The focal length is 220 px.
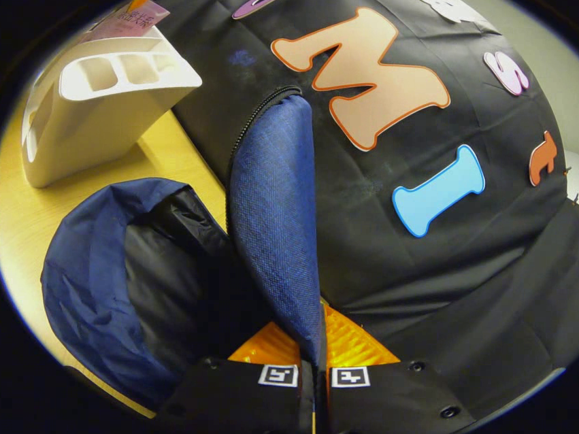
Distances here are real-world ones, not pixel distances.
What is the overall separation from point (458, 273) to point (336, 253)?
1.492ft

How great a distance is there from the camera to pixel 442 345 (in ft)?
1.604

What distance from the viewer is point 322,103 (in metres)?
0.436

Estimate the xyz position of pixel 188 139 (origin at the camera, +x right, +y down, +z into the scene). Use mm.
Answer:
(-295, -244, 544)

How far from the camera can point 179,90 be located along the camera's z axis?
215mm

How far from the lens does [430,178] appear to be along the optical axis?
0.465 metres

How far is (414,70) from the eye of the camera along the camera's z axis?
34.5 cm

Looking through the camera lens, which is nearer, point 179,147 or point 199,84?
point 199,84

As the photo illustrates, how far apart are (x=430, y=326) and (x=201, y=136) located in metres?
1.027

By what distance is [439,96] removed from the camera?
1.191 ft

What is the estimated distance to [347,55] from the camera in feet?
1.187

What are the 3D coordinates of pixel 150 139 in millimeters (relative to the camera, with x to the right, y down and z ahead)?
(-331, -197, 405)

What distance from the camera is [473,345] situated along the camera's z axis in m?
0.395

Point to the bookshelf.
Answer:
(86, 106)

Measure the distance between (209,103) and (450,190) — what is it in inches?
27.47

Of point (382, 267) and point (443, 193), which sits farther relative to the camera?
point (382, 267)

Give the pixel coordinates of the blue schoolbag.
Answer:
(86,261)

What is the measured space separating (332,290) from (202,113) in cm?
68.8
